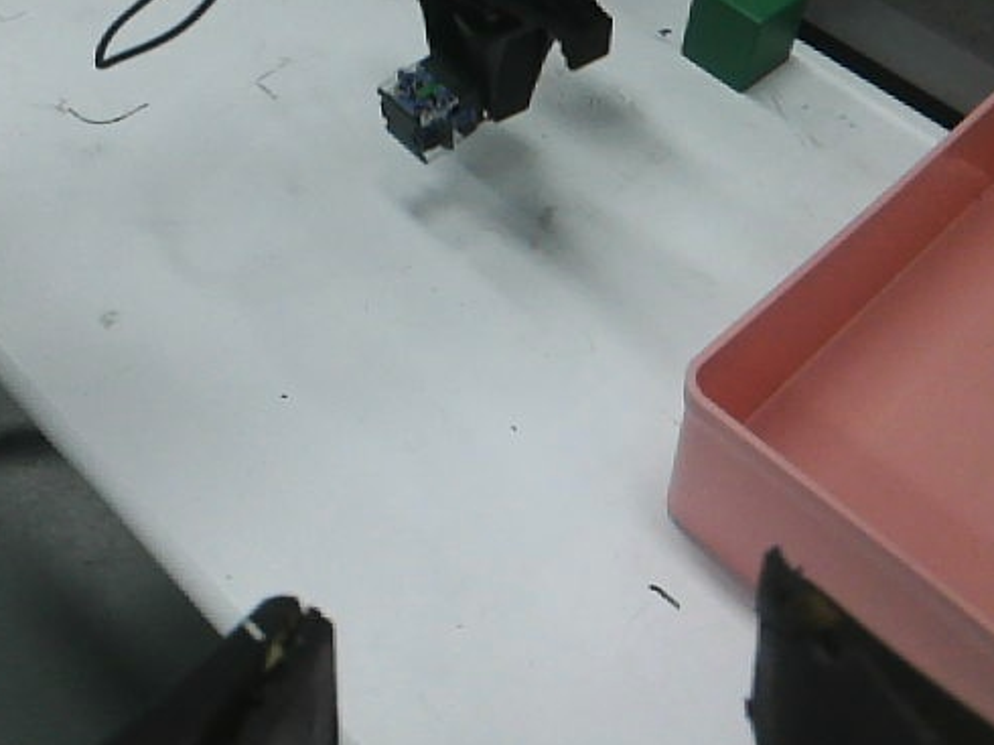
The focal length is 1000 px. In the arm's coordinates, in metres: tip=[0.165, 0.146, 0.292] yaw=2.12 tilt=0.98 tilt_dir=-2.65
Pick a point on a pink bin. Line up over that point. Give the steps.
Pink bin: pixel (938, 417)
Going straight down, the gripper lands: below the picture
Error right in the picture ≈ 0.212 m
Error up in the picture ≈ 0.220 m
Picture right, in the arm's axes = (cos(yaw), sin(yaw)) = (cos(2.12), sin(2.12)) = (-0.522, 0.853)
Picture up, in the arm's axes = (-sin(yaw), cos(yaw)) = (-0.853, -0.522)
Move = error right * picture right + error up * picture up = 0.212 * (-0.522, 0.853) + 0.220 * (-0.853, -0.522) = (-0.298, 0.066) m
Target = tip + move = (0.165, 0.146) + (-0.298, 0.066) = (-0.133, 0.212) m
Length of the move = sqrt((-0.298)^2 + 0.066^2) = 0.305 m
Lined up to begin with (within 0.02 m)? 0.305 >= 0.02, so no
